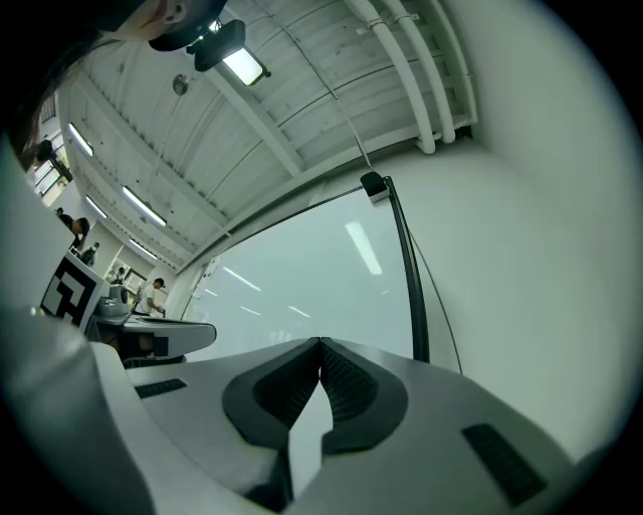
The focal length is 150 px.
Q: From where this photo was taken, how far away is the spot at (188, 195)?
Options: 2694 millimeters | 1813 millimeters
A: 1813 millimeters
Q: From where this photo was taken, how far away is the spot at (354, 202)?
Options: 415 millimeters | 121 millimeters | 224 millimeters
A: 415 millimeters
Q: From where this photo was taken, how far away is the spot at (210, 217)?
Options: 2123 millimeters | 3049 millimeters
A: 2123 millimeters
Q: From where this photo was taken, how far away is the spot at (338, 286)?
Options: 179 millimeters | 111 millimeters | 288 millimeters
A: 288 millimeters
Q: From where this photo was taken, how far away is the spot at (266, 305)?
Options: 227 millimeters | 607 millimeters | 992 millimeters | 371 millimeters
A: 371 millimeters
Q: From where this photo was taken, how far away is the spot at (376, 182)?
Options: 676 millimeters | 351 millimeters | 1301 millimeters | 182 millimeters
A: 351 millimeters
